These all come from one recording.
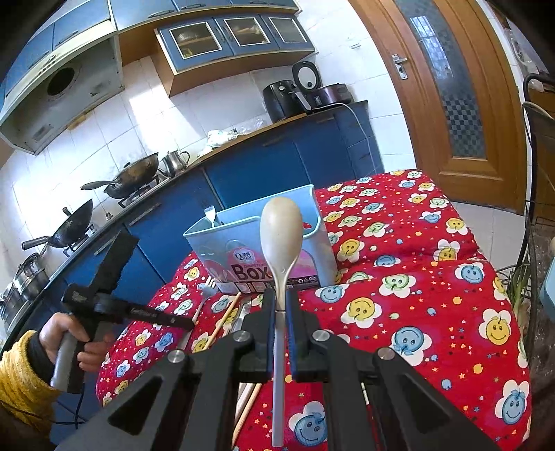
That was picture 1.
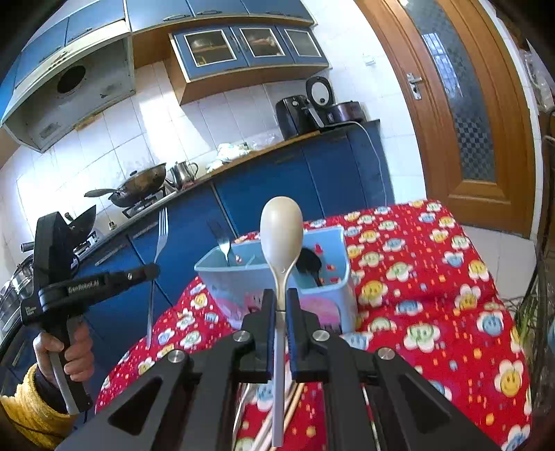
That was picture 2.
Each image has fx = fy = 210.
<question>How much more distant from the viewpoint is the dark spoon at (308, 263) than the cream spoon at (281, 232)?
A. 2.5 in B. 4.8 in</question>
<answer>B</answer>
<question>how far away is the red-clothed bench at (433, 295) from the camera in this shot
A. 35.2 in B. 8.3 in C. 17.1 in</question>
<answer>B</answer>
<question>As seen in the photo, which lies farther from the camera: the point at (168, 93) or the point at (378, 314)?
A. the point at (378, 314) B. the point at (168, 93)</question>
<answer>B</answer>
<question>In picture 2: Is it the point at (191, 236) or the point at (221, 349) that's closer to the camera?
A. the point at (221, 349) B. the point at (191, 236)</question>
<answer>A</answer>
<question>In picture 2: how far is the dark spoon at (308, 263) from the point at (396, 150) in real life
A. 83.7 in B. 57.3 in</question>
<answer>B</answer>
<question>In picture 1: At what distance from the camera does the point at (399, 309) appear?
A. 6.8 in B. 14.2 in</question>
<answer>A</answer>
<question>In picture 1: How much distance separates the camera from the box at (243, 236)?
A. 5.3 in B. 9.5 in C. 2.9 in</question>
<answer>B</answer>
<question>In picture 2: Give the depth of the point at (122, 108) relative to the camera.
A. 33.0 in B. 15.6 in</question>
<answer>A</answer>
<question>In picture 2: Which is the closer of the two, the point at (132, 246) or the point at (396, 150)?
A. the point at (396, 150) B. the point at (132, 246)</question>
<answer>B</answer>
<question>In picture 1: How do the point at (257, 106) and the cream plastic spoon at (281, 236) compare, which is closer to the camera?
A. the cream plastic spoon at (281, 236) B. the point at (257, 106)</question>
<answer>A</answer>
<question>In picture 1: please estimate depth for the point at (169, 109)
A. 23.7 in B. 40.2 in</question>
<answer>B</answer>
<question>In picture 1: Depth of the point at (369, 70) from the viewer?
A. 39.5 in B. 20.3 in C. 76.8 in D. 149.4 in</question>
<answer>A</answer>
